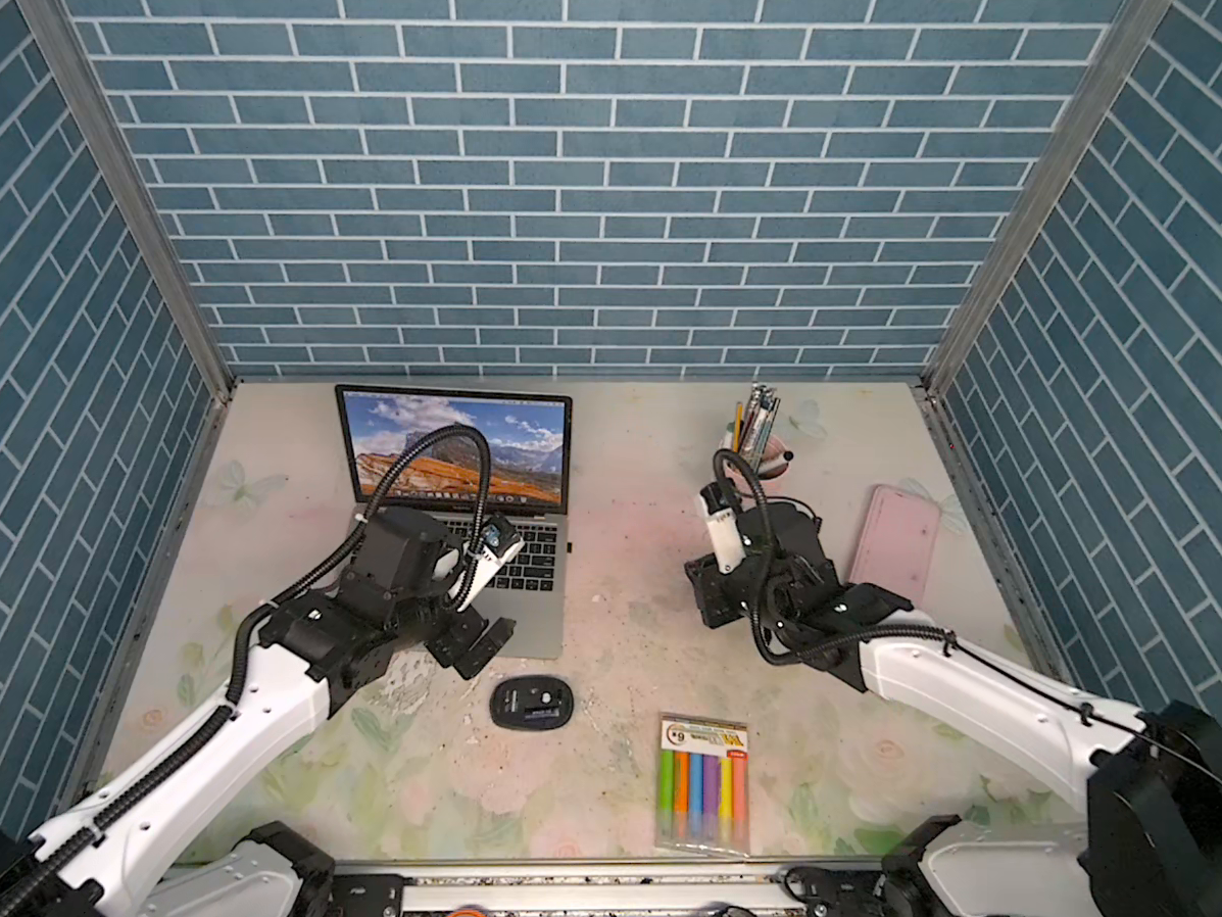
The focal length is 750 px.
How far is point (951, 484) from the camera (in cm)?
113.2
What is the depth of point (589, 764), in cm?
85.3
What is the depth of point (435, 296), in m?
1.143
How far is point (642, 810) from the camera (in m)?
0.824
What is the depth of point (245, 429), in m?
1.188
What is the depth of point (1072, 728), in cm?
47.1
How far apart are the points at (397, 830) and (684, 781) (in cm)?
31.5
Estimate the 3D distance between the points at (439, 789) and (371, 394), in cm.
47.4
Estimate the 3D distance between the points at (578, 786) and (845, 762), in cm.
30.6
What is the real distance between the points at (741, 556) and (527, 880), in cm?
41.5
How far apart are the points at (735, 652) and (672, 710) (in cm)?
11.2
